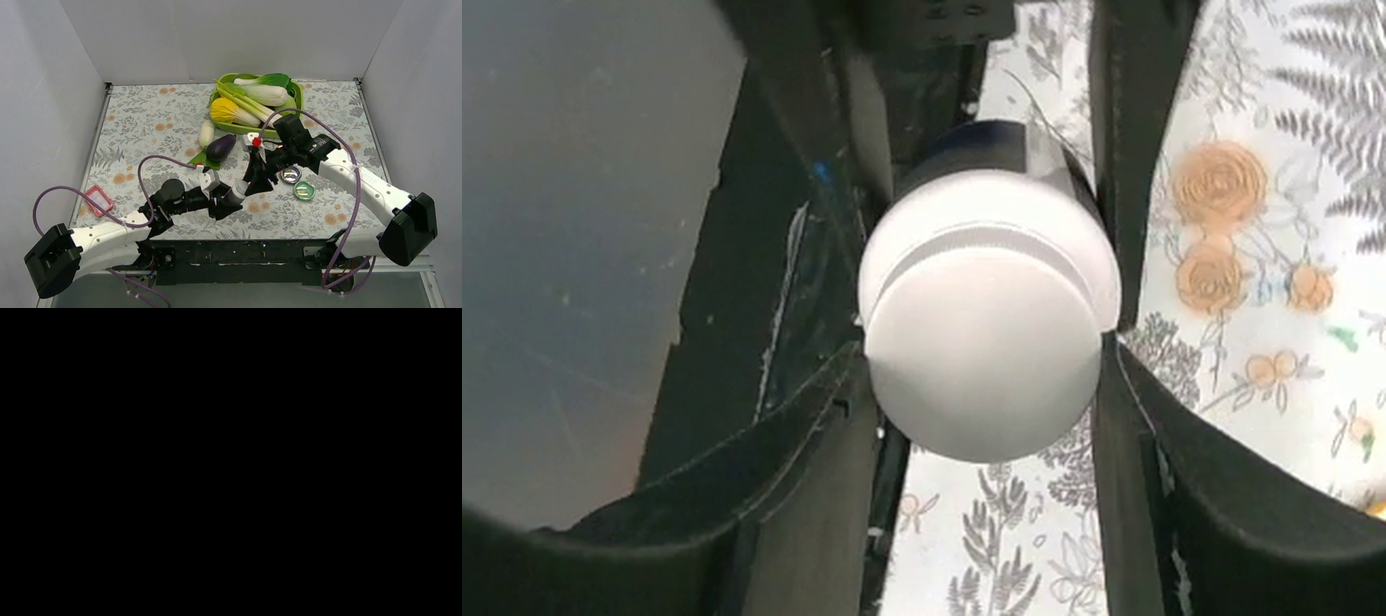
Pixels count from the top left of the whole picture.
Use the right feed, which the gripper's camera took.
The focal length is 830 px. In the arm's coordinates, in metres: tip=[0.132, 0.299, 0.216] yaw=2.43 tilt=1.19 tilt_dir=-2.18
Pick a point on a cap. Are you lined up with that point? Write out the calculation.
Cap: pixel (990, 335)
Where the gripper would land if lowered straight down: (987, 358)
Error right in the picture ≈ 0.006 m
Error up in the picture ≈ 0.001 m
Picture right, in the arm's axes = (cos(yaw), sin(yaw)) = (cos(2.43), sin(2.43)) = (-0.757, 0.653)
Picture up, in the arm's axes = (-sin(yaw), cos(yaw)) = (-0.653, -0.757)
Move = error right · picture right + error up · picture up = 0.006 · (-0.757, 0.653) + 0.001 · (-0.653, -0.757) = (-0.005, 0.003) m
Goal = tip + move = (0.132, 0.299) + (-0.005, 0.003) = (0.127, 0.302) m
Length of the move = √((-0.005)² + 0.003²) = 0.006 m
Lined up (within 0.02 m)? 0.006 < 0.02, so yes
